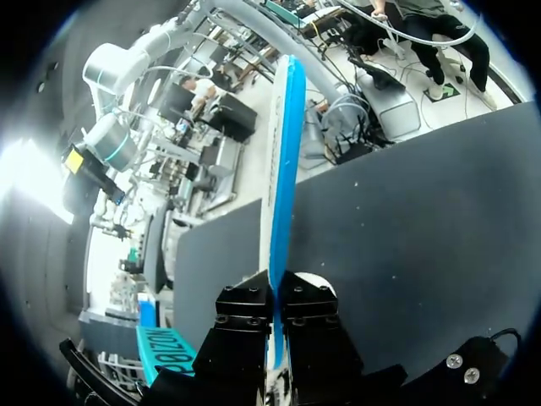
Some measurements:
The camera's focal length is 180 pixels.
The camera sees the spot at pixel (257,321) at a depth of 67mm.
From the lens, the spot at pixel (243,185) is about 1823mm away.
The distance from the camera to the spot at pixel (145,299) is 1079mm.
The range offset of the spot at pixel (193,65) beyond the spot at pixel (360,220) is 2624mm.
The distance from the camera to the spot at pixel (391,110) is 597mm.
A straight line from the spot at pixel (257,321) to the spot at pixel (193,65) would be 4690mm long.
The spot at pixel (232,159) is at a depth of 1936mm.
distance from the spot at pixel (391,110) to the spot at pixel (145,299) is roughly 2106mm
